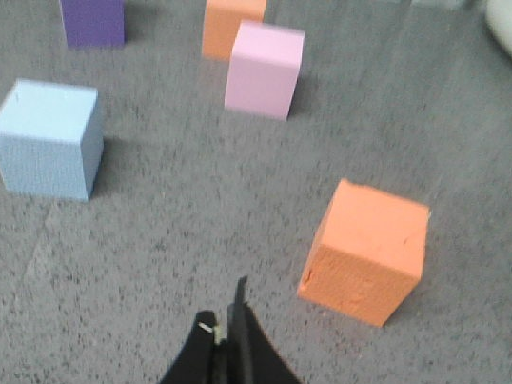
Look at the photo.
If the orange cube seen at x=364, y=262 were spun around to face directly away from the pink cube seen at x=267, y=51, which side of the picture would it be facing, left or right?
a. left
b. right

b

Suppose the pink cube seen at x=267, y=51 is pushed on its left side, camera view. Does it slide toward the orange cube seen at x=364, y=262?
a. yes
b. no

a

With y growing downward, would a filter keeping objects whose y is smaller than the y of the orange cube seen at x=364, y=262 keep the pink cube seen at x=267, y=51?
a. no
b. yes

b

